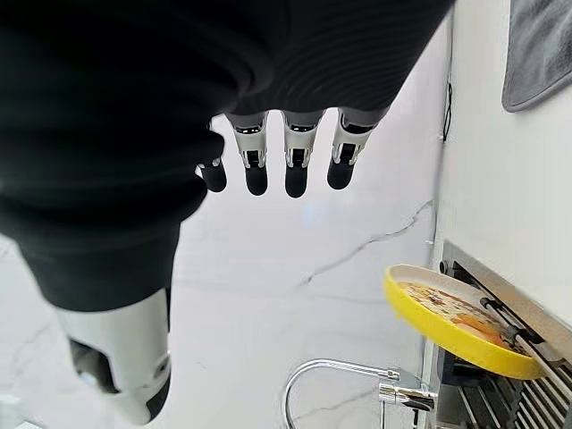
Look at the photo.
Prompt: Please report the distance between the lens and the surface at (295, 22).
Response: roughly 61 mm

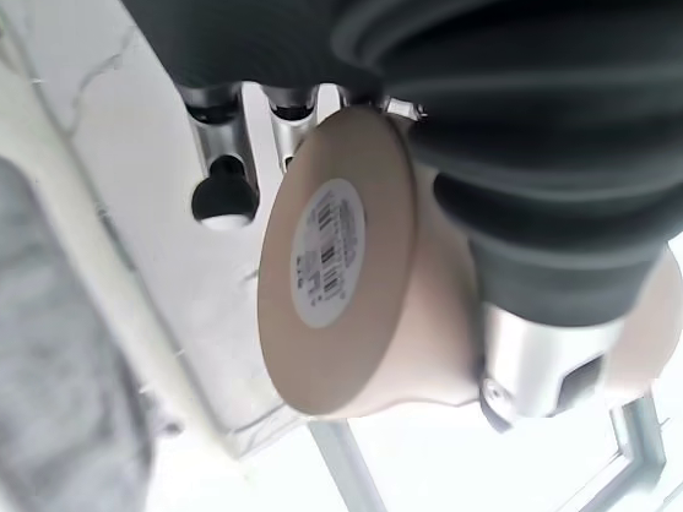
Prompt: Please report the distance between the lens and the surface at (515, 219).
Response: roughly 59 mm

